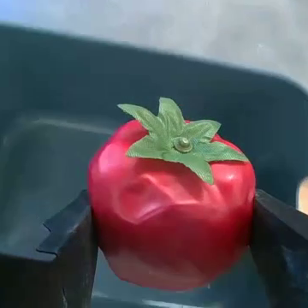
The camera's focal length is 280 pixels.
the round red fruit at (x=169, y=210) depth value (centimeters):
8
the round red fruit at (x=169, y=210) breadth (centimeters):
6
